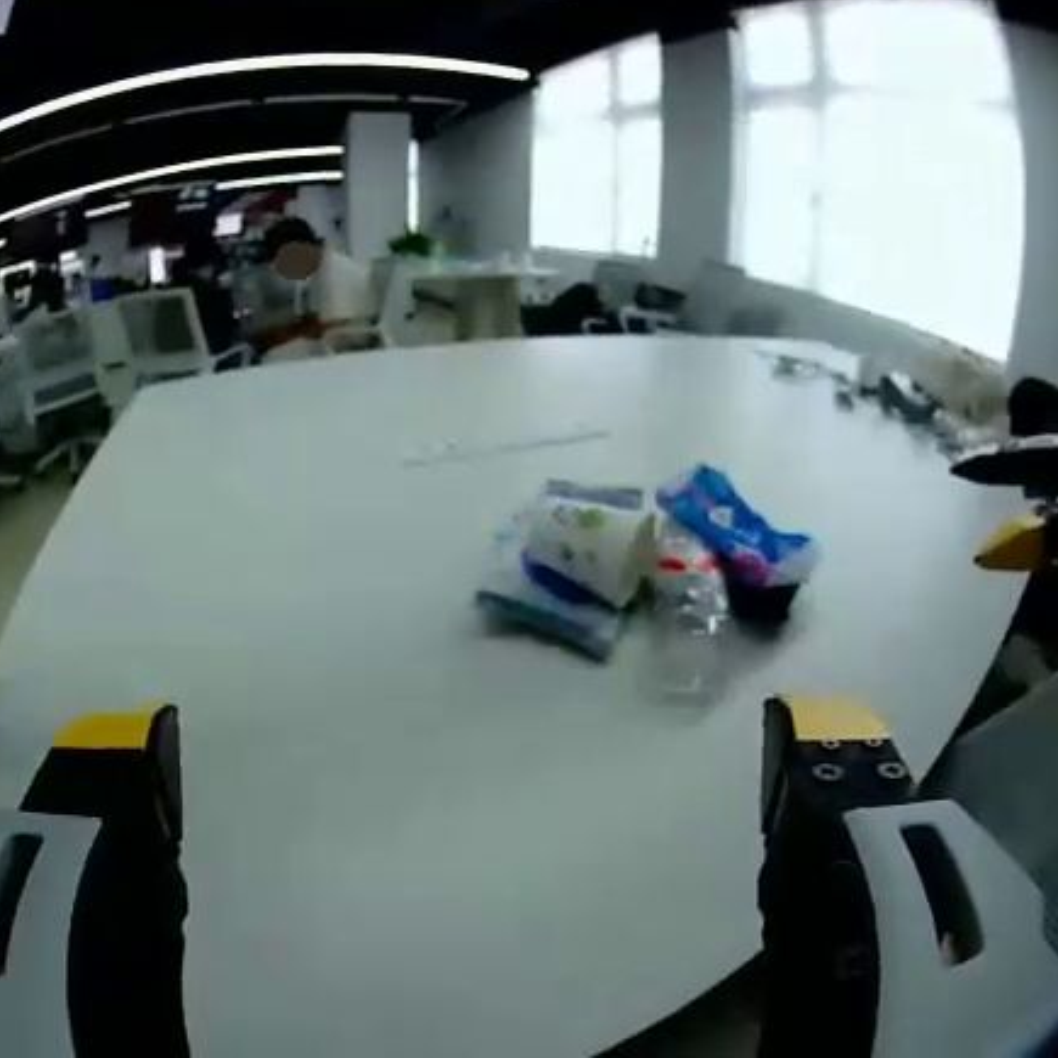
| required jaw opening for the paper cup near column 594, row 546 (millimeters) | 58 |
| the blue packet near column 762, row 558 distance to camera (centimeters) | 33 |
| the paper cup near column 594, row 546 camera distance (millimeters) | 356 |
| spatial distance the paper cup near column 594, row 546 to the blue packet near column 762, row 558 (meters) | 0.13 |
